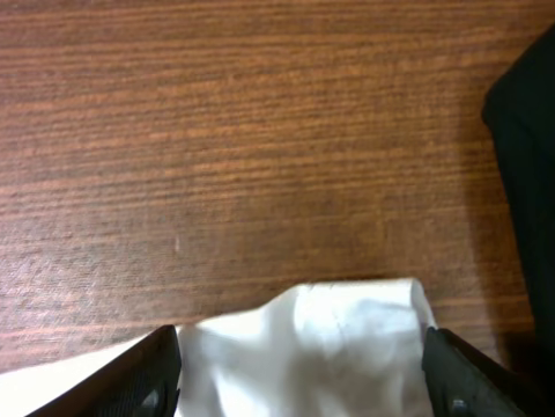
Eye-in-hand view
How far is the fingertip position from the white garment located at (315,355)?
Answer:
Approximately 0.8 cm.
